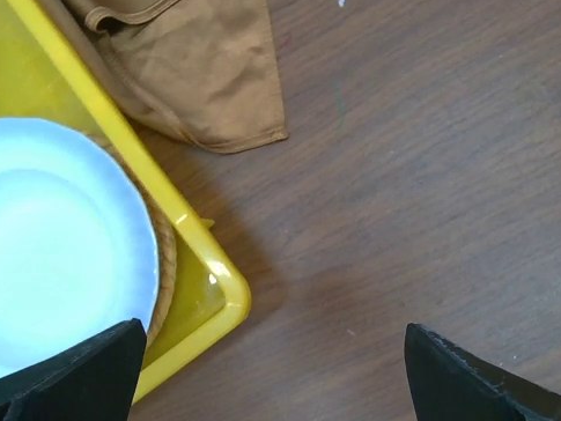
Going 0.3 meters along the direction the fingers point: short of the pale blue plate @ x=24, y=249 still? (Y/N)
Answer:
N.
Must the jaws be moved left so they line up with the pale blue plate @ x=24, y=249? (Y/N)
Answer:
Y.
